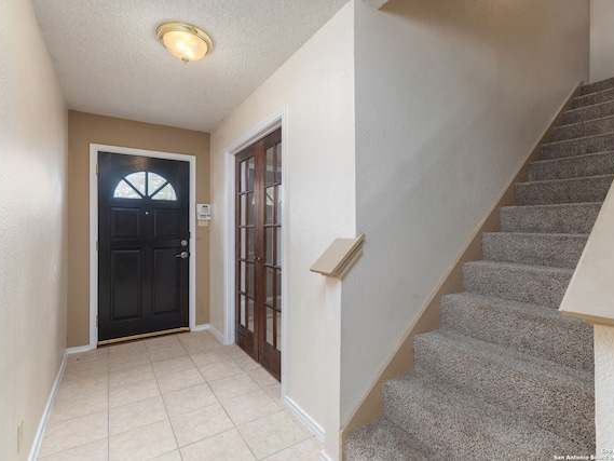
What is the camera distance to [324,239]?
183cm

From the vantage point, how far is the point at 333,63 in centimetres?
171

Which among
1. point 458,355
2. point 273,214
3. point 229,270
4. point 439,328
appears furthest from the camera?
point 229,270

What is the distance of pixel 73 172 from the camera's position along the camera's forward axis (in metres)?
3.00

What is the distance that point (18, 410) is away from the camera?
135 centimetres

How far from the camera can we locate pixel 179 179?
3542 mm

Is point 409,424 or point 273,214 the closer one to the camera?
point 409,424

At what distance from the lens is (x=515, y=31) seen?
2.45m

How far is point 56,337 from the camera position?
236 centimetres

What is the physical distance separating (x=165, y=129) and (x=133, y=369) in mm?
2546

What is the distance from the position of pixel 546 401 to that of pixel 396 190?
1.13 m

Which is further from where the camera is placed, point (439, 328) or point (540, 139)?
point (540, 139)

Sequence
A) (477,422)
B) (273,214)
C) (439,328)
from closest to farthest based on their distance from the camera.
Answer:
(477,422) < (439,328) < (273,214)

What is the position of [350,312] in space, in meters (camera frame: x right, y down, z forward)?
(0.22, 0.43, 1.57)

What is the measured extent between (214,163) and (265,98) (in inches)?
55.1

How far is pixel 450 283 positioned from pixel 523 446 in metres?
0.92

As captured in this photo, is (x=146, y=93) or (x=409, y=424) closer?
(x=409, y=424)

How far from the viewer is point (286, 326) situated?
7.08ft

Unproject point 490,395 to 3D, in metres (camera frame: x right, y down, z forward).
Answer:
(0.86, 0.77, 1.43)

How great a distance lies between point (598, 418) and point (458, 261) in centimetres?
132

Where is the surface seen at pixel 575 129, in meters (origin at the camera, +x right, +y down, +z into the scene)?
(2.26, -0.85, 2.59)

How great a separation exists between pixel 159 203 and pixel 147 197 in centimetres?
14

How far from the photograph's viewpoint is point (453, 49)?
6.54 ft
